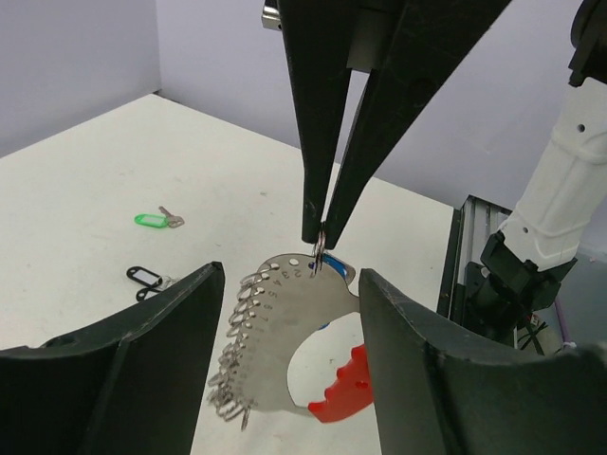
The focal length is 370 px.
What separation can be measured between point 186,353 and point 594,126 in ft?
1.153

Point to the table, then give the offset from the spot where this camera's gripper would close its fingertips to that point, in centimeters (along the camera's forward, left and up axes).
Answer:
[75,191], offset (41.0, 33.8, 7.9)

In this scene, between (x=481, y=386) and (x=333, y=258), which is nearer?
(x=481, y=386)

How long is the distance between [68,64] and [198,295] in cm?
72.3

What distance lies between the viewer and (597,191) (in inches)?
13.25

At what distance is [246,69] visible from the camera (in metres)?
0.776

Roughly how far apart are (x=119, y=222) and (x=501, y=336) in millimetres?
547

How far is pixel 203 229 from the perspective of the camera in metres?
0.549

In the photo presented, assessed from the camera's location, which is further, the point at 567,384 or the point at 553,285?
the point at 553,285

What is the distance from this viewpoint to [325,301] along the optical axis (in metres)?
0.177

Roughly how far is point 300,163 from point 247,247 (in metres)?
0.261

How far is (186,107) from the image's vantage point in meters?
0.823

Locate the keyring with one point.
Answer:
[270,332]

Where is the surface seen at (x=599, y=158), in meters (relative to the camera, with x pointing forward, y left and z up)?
(0.308, -0.249, 0.061)

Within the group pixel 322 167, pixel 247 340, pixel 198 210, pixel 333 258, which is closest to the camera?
pixel 322 167

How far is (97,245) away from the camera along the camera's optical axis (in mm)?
489

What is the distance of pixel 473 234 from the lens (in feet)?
2.187

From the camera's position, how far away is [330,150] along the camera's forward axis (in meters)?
0.128

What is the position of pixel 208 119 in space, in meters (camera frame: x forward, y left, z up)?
(0.796, 0.200, 0.239)

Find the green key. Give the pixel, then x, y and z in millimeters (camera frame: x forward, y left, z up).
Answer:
(152,219), at (542, 218, 18)
